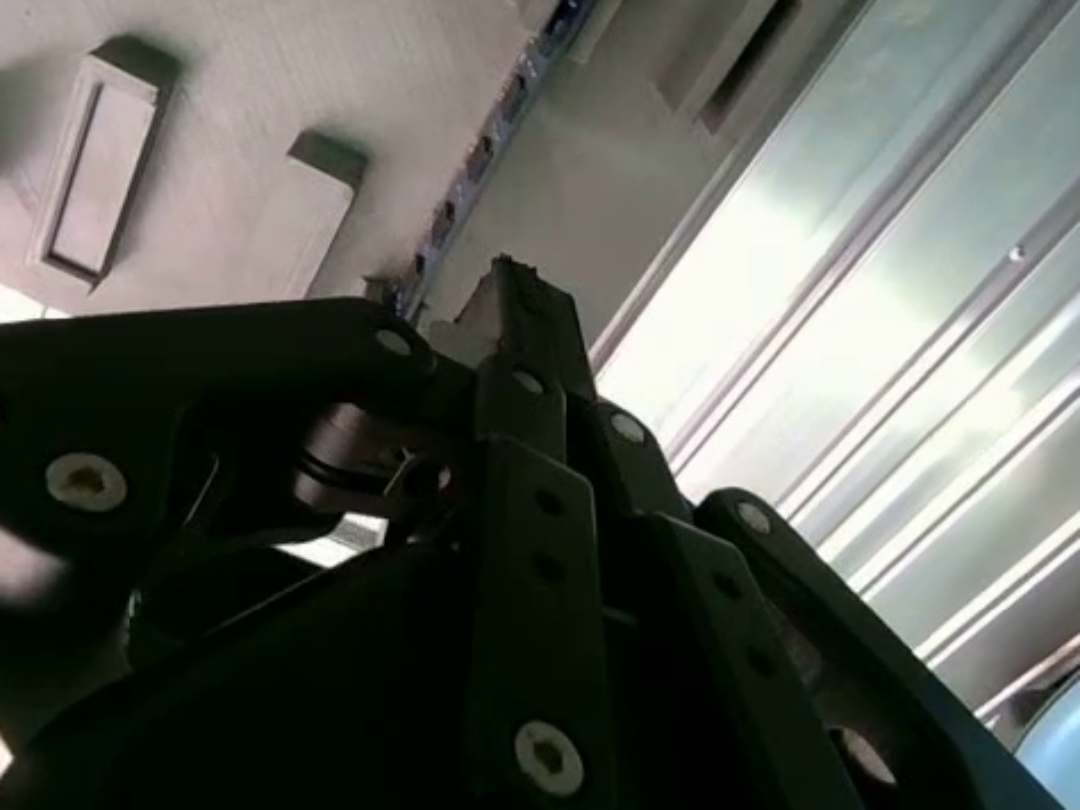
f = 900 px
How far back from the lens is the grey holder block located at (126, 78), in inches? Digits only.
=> 7.6
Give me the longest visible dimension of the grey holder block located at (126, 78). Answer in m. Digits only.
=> 0.059
